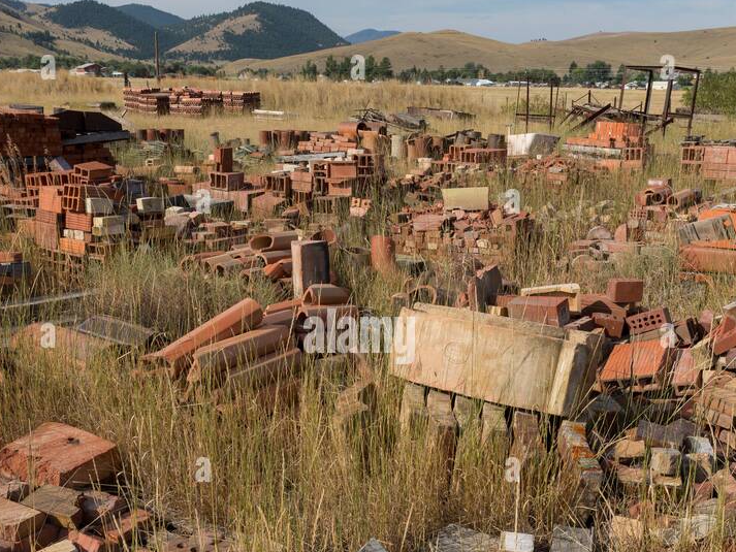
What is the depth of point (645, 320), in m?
5.781
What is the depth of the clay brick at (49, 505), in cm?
361.7
